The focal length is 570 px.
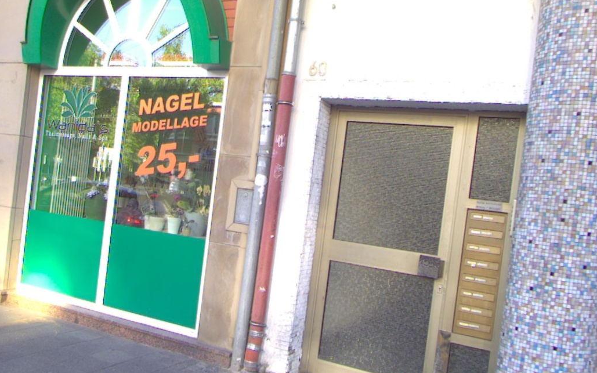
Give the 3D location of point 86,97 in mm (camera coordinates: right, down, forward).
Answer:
(-2130, -862, 5634)

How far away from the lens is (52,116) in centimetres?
600

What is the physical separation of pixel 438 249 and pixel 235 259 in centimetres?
161

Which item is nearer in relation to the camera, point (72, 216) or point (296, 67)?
point (296, 67)

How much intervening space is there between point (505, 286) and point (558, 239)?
0.81 metres

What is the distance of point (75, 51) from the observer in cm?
590

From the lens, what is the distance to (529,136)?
13.9 ft

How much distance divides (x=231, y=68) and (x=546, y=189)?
261 centimetres

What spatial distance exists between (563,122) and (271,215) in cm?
211

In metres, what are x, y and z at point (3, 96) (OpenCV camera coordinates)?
(-3.12, -0.92, 5.84)

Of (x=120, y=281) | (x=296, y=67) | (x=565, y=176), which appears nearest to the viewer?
(x=565, y=176)

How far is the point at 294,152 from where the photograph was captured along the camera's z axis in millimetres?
4684

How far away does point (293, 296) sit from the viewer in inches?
180

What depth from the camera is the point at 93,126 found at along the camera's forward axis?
18.0 feet

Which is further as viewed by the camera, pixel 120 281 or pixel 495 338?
pixel 120 281

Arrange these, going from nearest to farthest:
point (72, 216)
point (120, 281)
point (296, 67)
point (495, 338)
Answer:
1. point (495, 338)
2. point (296, 67)
3. point (120, 281)
4. point (72, 216)

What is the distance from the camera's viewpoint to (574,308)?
3.48m

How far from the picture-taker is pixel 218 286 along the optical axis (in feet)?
15.6

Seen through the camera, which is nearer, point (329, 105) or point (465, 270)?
point (465, 270)

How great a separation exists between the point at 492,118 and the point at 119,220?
349cm

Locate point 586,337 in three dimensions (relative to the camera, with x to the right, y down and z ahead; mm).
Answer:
(1680, 861, 3487)

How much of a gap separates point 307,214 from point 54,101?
3.23m

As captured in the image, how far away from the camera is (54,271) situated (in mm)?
5605
